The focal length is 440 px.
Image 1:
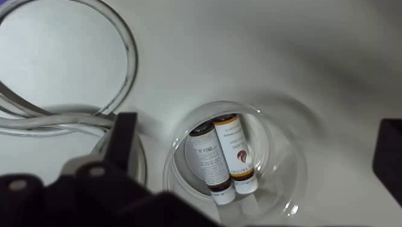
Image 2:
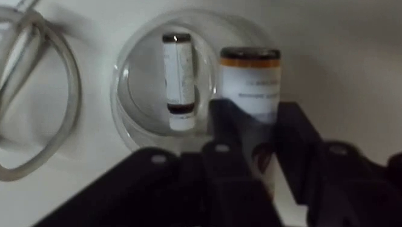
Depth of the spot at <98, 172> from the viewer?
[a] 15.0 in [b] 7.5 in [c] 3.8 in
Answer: [a] 15.0 in
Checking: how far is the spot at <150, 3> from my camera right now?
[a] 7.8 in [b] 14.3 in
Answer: [b] 14.3 in
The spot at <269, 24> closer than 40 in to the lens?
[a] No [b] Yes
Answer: [b] Yes
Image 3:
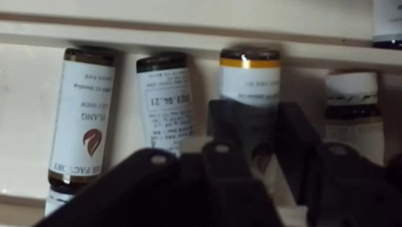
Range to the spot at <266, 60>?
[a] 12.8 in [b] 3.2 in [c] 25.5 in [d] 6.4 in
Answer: [d] 6.4 in
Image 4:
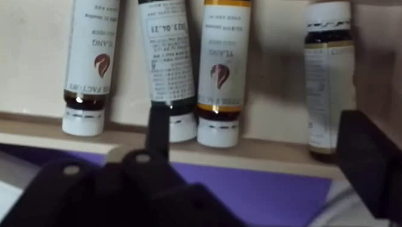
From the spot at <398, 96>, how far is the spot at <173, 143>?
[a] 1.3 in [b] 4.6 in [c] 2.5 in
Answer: [b] 4.6 in
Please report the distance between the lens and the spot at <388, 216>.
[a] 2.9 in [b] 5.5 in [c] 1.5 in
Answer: [b] 5.5 in
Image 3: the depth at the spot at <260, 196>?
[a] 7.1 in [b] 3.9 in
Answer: [b] 3.9 in
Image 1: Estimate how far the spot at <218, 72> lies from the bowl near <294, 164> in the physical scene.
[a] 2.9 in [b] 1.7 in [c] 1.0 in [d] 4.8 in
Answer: [d] 4.8 in
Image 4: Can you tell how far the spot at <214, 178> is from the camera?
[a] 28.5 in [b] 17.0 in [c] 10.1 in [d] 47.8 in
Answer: [c] 10.1 in
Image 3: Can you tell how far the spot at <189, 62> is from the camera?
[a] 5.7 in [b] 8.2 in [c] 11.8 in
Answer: [b] 8.2 in
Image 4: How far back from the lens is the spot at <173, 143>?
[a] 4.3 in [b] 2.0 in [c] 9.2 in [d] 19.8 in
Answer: [c] 9.2 in
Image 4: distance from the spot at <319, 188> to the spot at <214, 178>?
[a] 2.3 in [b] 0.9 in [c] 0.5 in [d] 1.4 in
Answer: [a] 2.3 in
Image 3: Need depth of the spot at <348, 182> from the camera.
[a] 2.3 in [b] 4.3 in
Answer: [b] 4.3 in
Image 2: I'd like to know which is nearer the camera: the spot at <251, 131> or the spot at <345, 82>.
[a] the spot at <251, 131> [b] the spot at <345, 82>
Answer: [a] the spot at <251, 131>
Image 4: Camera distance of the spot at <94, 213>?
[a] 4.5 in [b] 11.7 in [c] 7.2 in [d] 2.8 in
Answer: [a] 4.5 in
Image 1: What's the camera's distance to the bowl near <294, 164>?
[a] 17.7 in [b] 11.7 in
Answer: [a] 17.7 in
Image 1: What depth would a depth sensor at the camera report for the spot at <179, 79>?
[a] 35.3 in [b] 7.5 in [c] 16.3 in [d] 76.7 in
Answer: [c] 16.3 in
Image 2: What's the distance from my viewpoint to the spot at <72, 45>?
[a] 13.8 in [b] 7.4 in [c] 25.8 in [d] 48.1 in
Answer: [a] 13.8 in
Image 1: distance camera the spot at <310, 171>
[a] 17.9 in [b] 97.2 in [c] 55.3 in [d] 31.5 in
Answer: [a] 17.9 in
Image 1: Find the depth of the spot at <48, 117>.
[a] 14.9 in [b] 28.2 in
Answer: [a] 14.9 in
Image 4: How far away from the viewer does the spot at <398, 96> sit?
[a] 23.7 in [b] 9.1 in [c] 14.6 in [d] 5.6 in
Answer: [b] 9.1 in
